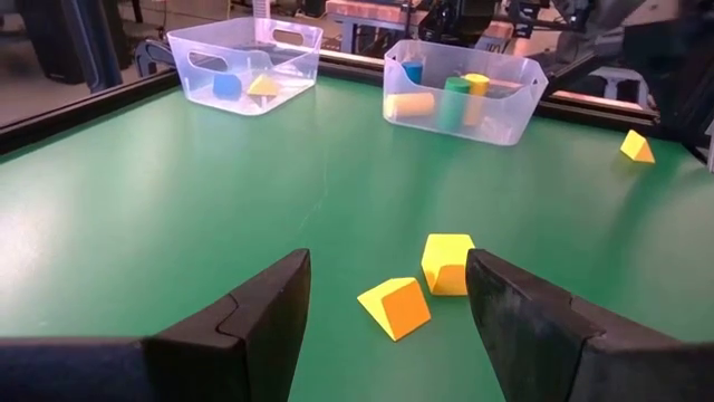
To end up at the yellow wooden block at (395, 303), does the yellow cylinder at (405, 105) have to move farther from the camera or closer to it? closer
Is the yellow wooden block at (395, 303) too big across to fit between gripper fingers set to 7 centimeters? no
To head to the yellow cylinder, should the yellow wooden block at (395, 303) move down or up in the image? up
